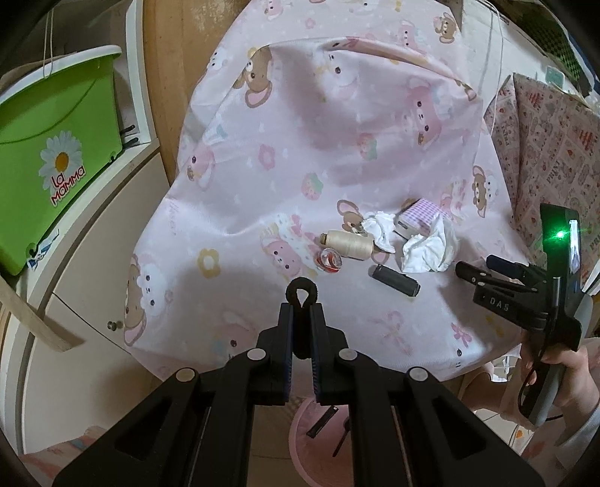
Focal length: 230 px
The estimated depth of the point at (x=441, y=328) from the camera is 18.0 centimetres.
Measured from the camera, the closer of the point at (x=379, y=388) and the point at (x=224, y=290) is the point at (x=379, y=388).
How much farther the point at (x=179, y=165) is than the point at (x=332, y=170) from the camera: 6.0 centimetres.
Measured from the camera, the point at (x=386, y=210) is 28.8 centimetres away.
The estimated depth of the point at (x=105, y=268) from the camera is 32.6 centimetres.
